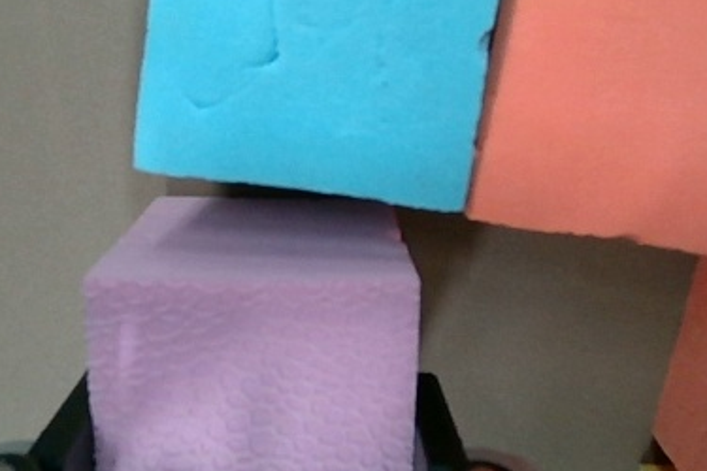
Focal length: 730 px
Q: Pulling a blind down over this picture from the top, which disappears first: the pink block at <253, 323> or the orange block at <692, 21>?
1: the pink block
2: the orange block
A: 2: the orange block
Q: Reading the photo row by row from the top, which of the orange block at <692, 21> or the pink block at <253, 323> would you reach first?
1: the pink block
2: the orange block
A: 2: the orange block
Q: For someone behind the camera facing the same way, is the orange block at <692, 21> on their left-hand side?
1: yes
2: no
A: 2: no
Q: In a per-half count of items, which half's total, left or right, does the orange block at <692, 21> add to?
1: right
2: left
A: 1: right
